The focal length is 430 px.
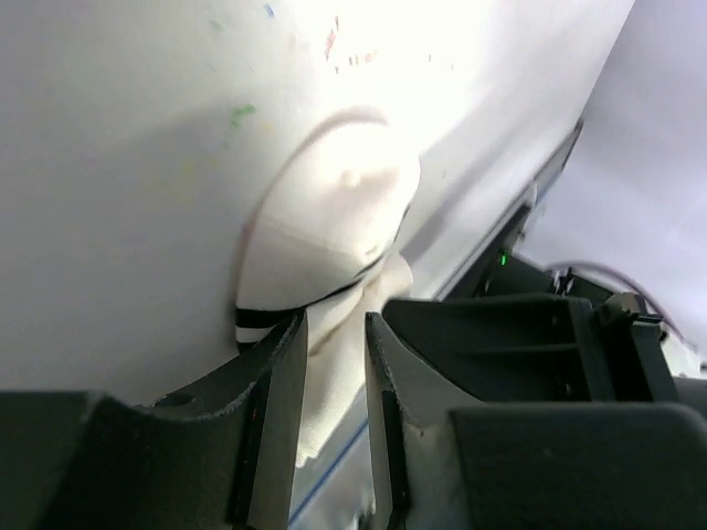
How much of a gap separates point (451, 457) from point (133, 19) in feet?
0.237

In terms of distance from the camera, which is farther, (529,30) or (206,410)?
(529,30)

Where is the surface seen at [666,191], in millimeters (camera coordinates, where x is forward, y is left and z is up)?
(555, -409, 99)

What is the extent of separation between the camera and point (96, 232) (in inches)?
2.99

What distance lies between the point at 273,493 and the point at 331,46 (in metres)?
0.102

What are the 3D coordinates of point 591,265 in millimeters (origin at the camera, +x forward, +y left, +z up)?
(689, -385, 4)

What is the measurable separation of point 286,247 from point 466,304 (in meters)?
0.096

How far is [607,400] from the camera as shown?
153 mm

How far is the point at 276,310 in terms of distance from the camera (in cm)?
14.0

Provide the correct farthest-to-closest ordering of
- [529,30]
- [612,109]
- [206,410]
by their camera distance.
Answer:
[612,109]
[529,30]
[206,410]

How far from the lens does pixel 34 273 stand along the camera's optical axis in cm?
7.0

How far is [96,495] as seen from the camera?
0.036m

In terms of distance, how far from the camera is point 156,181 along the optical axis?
81mm

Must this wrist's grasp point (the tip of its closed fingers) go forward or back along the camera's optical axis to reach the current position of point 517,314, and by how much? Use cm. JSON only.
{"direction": "forward", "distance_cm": 3.8}

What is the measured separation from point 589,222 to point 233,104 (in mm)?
683

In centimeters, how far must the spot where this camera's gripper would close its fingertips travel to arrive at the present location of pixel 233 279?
4.5

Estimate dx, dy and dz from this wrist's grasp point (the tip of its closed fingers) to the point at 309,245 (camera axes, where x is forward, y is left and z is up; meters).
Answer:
(-0.013, 0.007, 0.025)

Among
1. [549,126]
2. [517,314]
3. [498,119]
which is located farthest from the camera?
[549,126]

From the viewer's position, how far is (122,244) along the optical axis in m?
0.081

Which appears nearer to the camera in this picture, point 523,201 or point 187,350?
point 187,350

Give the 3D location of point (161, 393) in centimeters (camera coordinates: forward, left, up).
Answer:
(11.4, 5.1, -3.4)

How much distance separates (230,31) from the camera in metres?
0.078

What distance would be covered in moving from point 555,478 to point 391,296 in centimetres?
16.4

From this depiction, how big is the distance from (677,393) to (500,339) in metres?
0.062

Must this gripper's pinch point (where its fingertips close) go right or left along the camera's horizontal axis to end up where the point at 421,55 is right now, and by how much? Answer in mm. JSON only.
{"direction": "right", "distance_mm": 28}

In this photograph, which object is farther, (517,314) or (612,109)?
(612,109)

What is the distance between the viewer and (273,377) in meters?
0.089
